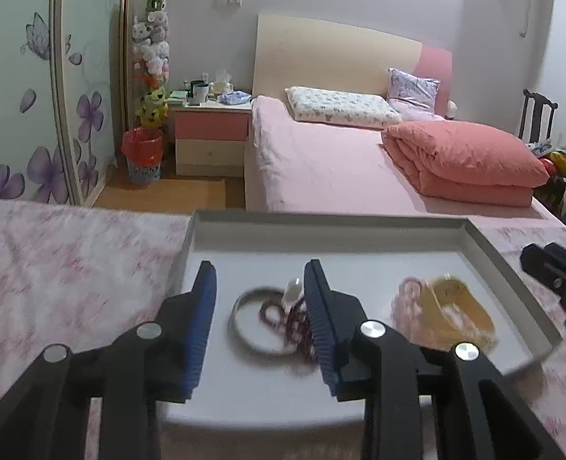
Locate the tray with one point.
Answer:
(501, 263)

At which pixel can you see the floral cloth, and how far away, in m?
[0, 300], 0.196 m

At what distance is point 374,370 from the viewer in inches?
2.81

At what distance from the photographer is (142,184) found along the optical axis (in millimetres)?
1772

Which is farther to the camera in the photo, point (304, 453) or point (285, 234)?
point (285, 234)

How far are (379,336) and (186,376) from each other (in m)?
0.05

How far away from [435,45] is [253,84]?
4.662ft

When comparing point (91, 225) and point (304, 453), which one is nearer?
point (304, 453)

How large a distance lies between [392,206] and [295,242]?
32.82 inches

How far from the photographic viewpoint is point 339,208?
101.1 cm

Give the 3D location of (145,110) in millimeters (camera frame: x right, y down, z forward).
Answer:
(-852, -727, 1751)

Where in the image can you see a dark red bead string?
(288, 321)

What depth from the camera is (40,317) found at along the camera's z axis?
19.9cm

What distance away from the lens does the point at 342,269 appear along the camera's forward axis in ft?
1.01

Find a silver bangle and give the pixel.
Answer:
(248, 324)

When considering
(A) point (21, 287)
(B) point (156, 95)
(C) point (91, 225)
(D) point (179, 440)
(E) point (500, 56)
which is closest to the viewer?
(D) point (179, 440)

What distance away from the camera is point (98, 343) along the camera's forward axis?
19.8cm

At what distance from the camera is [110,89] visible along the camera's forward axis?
1.60 m

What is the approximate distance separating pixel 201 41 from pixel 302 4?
2.286 ft

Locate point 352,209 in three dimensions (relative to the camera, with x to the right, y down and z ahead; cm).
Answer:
(22.4, -6.4, 102.1)

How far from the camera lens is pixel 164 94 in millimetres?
1756
